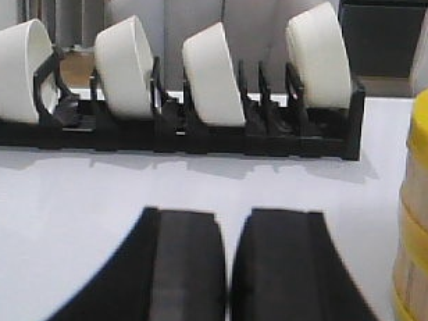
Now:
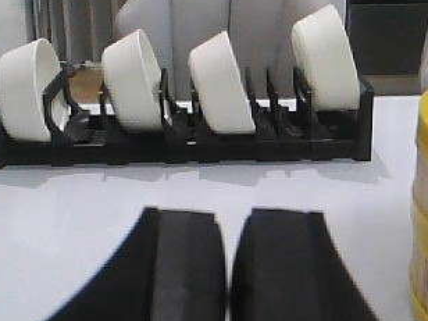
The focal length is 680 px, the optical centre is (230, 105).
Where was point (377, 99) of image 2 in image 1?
[368, 99]
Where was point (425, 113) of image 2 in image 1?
[418, 115]
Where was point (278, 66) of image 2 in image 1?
[271, 60]
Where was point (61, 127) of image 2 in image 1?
[51, 110]
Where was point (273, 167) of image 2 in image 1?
[261, 161]
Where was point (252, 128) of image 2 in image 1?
[242, 121]
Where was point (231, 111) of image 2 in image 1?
[222, 104]
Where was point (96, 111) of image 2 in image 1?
[86, 96]
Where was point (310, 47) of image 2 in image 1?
[304, 44]
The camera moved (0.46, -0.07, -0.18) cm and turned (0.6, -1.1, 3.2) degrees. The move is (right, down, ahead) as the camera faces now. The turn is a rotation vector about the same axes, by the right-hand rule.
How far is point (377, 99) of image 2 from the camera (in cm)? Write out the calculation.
Same point in image 1: (368, 99)
Lens distortion: small
Corrected for the turn = (368, 99) rotated by (-0.6, 1.1, -3.2) degrees = (381, 98)
Parallax in x = 381 − 377 = 4 px, too small to triangulate
Estimated depth ≈ 93.3 cm
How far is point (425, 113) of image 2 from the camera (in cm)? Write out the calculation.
Same point in image 1: (418, 115)
Lens distortion: small
Corrected for the turn = (418, 115) rotated by (-0.6, 1.1, -3.2) degrees = (433, 111)
Parallax in x = 433 − 425 = 8 px, too small to triangulate
Estimated depth ≈ 43.1 cm
